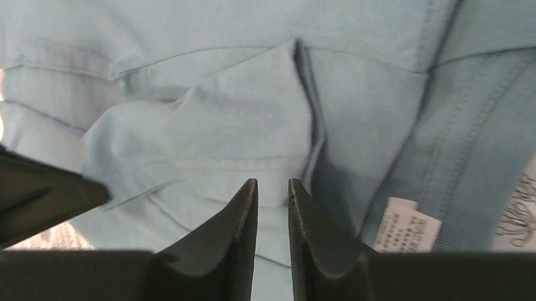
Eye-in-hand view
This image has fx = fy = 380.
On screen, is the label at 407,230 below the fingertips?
yes
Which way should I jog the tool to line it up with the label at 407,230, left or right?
right
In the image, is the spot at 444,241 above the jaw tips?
no
